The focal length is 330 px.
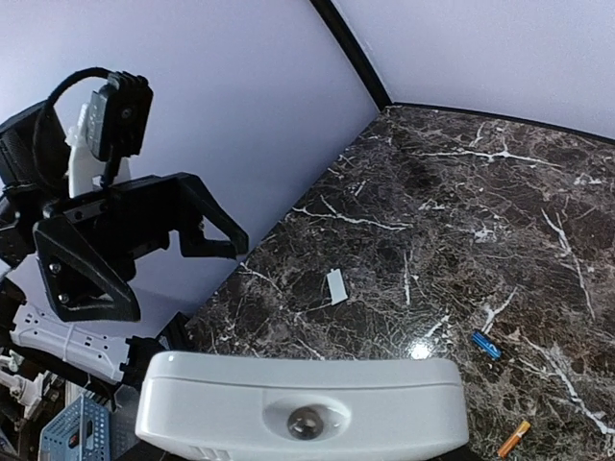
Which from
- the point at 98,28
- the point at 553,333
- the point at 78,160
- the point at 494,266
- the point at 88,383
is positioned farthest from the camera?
the point at 88,383

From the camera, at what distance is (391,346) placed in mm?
390

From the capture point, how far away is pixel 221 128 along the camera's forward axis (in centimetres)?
62.2

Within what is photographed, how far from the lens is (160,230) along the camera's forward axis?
0.25m

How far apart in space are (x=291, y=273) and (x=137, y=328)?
0.40m

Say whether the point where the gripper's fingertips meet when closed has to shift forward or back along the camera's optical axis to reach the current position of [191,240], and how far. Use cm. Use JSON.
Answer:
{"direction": "forward", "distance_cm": 16.1}

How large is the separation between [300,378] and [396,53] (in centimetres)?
73.2

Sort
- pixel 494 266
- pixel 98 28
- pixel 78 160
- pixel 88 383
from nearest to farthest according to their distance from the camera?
1. pixel 78 160
2. pixel 494 266
3. pixel 98 28
4. pixel 88 383

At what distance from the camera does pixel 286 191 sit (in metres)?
0.74

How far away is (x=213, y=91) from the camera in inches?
23.19

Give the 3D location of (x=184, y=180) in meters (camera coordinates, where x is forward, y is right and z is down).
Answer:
(0.241, -0.087, -0.039)

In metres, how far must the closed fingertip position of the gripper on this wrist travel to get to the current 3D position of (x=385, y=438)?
0.06

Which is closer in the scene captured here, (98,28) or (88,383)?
(98,28)

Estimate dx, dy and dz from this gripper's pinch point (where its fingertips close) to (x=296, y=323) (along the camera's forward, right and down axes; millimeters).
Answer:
(411, -3, 92)

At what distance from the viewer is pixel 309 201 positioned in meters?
0.68

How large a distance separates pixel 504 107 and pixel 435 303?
40.5 centimetres

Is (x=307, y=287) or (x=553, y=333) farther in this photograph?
(x=307, y=287)

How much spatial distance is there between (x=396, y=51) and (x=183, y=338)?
76.6 cm

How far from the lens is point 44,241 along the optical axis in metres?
0.15

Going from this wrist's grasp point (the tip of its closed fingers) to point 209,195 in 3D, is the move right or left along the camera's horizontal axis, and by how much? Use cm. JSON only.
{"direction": "left", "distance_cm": 6.7}

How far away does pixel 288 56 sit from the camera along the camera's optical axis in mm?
637

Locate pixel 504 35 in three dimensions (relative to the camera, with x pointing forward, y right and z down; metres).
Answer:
(0.386, 0.327, -0.310)

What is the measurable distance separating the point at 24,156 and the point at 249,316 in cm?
45.6

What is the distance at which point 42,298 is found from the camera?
549 mm

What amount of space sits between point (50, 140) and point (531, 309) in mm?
502

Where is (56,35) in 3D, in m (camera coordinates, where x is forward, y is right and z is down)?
(0.398, -0.426, -0.345)

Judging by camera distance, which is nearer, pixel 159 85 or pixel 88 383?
pixel 159 85
